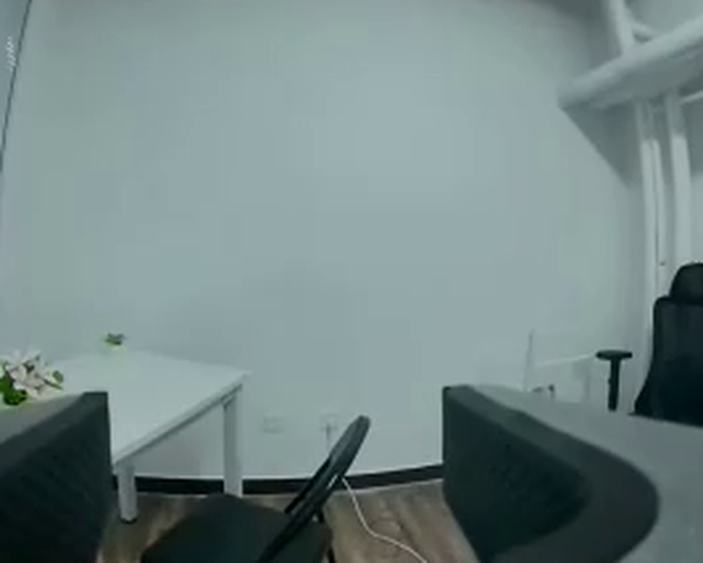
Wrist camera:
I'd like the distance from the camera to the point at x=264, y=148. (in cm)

166.4 cm.

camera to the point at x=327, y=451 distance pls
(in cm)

185.6 cm.

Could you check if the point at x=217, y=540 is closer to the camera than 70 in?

Yep.

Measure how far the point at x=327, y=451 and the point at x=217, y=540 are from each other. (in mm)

943 mm.

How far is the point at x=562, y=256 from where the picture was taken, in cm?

214.7 cm.

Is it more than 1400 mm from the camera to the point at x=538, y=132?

Yep.

